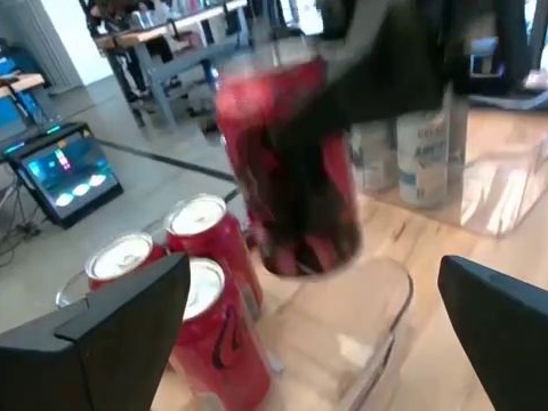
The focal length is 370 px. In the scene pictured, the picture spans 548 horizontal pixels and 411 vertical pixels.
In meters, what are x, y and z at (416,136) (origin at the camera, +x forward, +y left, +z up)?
(0.401, -0.156, 0.076)

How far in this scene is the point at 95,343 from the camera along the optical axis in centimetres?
6.3

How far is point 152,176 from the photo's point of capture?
2.738 m

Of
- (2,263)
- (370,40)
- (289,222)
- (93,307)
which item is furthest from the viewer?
(2,263)

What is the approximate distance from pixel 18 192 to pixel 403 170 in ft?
8.934

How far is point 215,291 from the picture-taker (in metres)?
0.241

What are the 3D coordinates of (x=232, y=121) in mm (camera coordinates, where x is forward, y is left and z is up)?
(175, 19, 39)

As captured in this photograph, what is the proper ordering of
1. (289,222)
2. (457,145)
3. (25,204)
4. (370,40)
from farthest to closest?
(25,204)
(457,145)
(289,222)
(370,40)

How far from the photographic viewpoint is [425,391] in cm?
27.9

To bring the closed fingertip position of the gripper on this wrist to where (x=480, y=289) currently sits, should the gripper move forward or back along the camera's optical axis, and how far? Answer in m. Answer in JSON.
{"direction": "back", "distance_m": 0.023}

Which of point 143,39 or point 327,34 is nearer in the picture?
point 327,34

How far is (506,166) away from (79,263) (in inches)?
83.58

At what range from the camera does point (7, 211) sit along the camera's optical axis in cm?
270.5

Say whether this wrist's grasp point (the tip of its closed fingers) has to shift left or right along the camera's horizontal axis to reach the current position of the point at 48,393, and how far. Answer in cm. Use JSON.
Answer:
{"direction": "left", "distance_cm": 4.5}

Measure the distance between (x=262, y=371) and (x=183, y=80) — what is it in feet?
12.641

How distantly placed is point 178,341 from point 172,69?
3.335m

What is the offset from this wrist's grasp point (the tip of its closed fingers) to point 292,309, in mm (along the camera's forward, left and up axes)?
(265, -6, -86)

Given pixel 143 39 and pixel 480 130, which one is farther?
pixel 143 39

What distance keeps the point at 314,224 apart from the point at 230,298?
92mm

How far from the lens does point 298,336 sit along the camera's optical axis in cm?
34.7

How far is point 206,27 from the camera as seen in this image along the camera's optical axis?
356.2 centimetres

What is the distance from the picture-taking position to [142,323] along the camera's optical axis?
0.078 meters

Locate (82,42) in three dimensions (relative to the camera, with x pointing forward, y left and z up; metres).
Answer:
(4.719, 2.418, 2.060)

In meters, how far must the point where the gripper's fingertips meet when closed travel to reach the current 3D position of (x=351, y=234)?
0.099

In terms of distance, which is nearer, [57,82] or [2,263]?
[2,263]

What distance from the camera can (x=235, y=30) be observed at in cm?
364.1

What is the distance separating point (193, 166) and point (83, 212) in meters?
0.794
